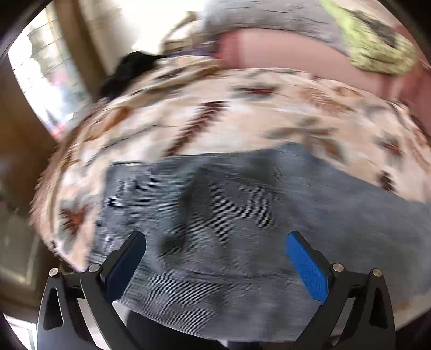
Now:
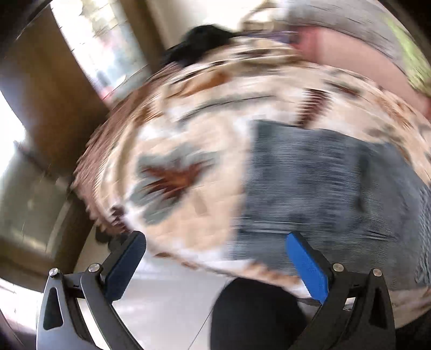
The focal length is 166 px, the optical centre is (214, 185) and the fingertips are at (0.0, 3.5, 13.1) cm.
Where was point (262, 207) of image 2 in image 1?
[100, 244]
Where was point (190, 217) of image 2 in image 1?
[81, 248]
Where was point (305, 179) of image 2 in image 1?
[125, 219]
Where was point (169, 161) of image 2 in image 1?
[73, 204]
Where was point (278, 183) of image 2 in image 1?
[108, 224]
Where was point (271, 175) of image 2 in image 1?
[105, 217]
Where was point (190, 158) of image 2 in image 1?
[81, 202]
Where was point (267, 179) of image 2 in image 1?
[103, 221]
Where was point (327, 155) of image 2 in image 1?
[150, 192]
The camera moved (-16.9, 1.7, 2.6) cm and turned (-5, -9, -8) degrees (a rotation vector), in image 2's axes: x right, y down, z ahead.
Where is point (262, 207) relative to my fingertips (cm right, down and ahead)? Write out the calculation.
Same point in image 1: (100, 244)
Lens distortion: too large to triangulate
Depth ≈ 15.9 cm
Right of the camera ≈ 4.7 cm
Down from the camera ≈ 2.3 cm
Offset = (right, down, depth) - fingertips = (4.7, 2.3, 15.9) - (0.0, 3.5, 13.1) = (4.7, -1.2, 2.8) cm
Would closing now pinch that exact spot? no
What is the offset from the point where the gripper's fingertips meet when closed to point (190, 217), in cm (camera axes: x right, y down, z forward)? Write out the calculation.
Same point in image 1: (81, 248)
Lens distortion: too large to triangulate
Depth ≈ 20.8 cm
Right of the camera ≈ -3.2 cm
Down from the camera ≈ 4.1 cm
Offset = (right, down, depth) - fingertips = (-3.2, 4.1, 20.8) - (0.0, 3.5, 13.1) = (-3.2, 0.6, 7.7) cm
Would closing now pinch that exact spot? no
